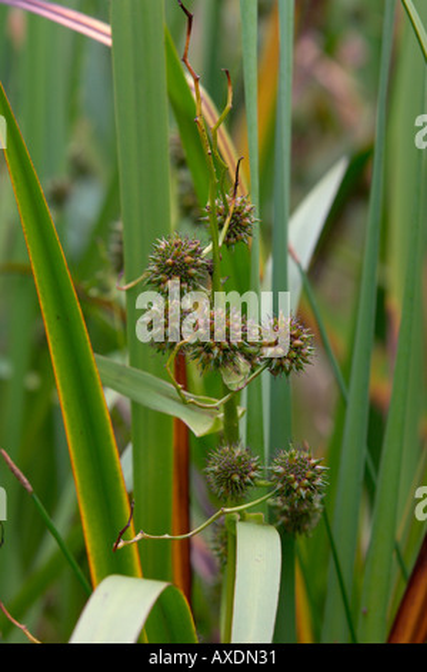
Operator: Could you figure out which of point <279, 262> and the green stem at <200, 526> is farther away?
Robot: point <279, 262>
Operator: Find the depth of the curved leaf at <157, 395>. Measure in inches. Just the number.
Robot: 17.1
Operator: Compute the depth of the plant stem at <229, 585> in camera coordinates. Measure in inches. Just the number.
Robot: 17.2
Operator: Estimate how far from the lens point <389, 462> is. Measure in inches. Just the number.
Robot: 18.7
